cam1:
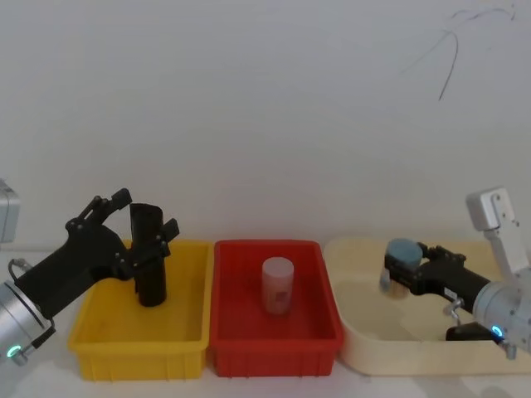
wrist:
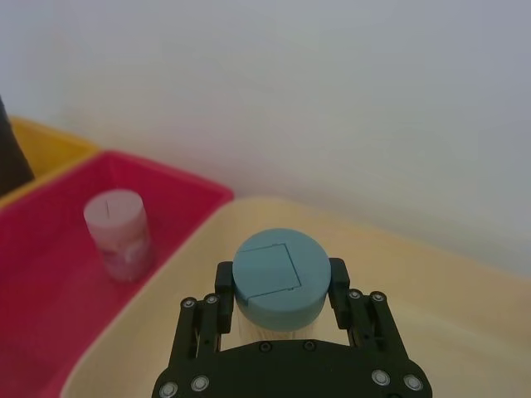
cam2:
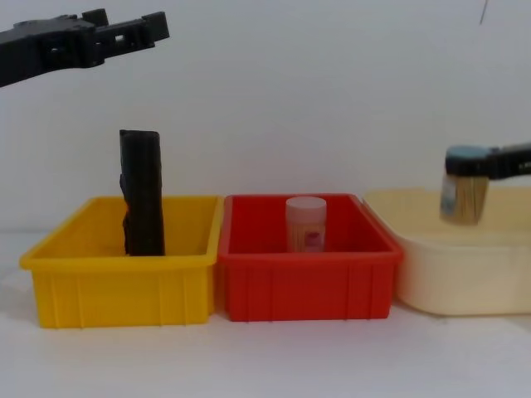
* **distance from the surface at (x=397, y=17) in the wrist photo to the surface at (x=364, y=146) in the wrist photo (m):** 0.135
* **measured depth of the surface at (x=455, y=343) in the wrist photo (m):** 0.336
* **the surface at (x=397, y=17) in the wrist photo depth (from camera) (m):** 0.299
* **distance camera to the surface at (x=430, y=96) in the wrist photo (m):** 0.326
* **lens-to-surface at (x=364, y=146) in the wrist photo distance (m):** 0.381
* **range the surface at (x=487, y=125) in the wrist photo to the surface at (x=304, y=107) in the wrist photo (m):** 0.189
